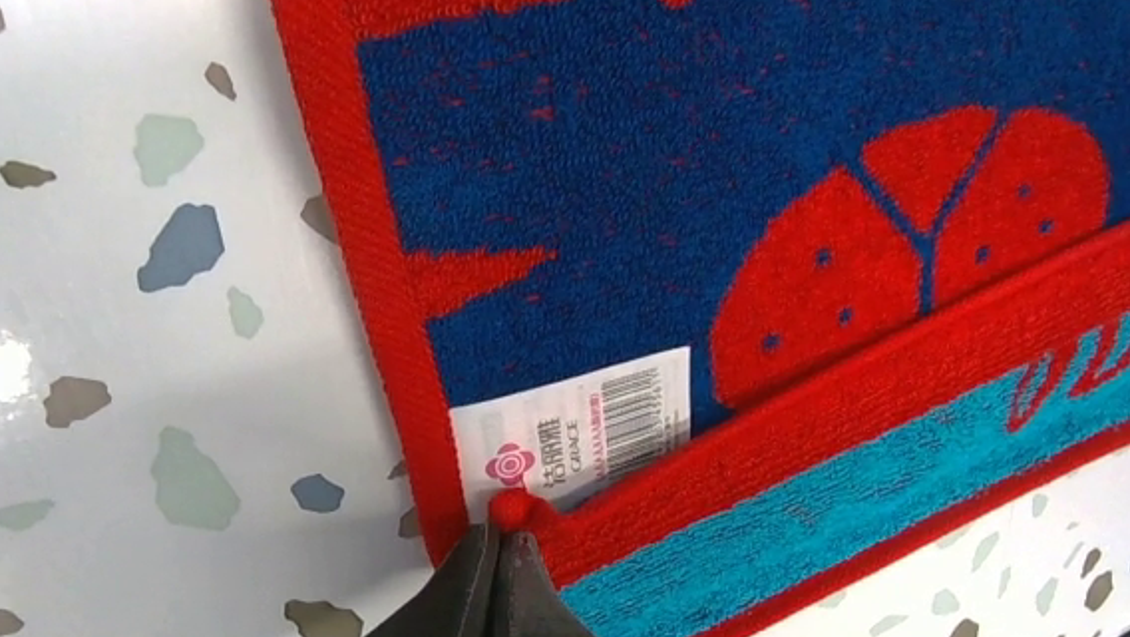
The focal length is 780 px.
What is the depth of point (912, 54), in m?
0.15
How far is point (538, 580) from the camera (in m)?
0.11
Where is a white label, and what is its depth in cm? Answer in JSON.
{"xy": [565, 438], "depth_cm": 15.6}
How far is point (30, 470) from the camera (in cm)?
12.2
